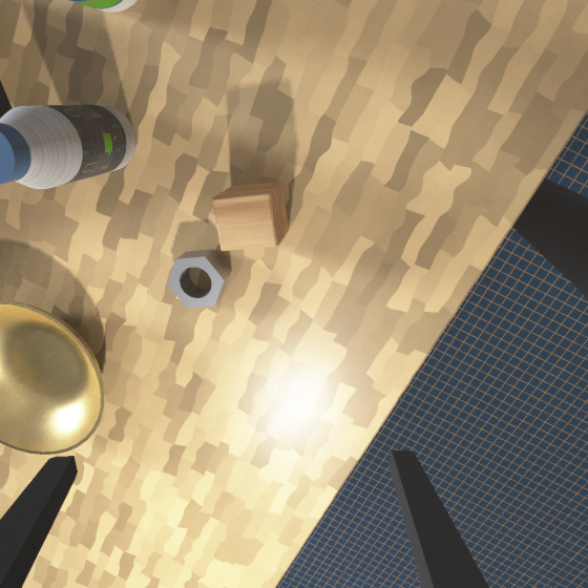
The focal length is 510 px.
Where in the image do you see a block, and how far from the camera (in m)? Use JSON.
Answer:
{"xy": [251, 216], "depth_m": 0.325}

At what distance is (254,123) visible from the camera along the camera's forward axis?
0.35 meters

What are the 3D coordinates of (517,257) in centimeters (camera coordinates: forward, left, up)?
(110.9, -48.5, 7.9)

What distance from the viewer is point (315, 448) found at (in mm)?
439

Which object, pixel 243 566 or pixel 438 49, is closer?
pixel 438 49

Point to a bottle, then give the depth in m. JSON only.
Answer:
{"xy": [63, 144], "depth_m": 0.284}

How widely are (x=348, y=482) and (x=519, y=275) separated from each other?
70.7cm

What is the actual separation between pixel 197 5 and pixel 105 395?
12.59 inches

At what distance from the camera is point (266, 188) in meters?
0.34

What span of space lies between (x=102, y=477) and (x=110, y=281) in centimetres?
20.3

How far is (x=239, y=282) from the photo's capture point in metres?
0.39

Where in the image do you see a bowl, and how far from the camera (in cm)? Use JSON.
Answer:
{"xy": [45, 382], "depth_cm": 45.2}

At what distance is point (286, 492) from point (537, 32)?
401mm

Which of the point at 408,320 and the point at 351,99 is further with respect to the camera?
the point at 408,320

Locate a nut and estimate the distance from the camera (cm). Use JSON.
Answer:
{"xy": [189, 288], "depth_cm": 39.1}

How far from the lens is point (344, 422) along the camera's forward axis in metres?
0.42

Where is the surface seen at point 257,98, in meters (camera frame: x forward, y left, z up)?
(0.344, 0.024, 0.132)

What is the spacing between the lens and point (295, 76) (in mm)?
336

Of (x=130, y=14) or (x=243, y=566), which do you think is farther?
(x=243, y=566)

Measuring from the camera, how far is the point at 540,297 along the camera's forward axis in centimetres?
113.2

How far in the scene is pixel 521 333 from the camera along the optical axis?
1.17 m
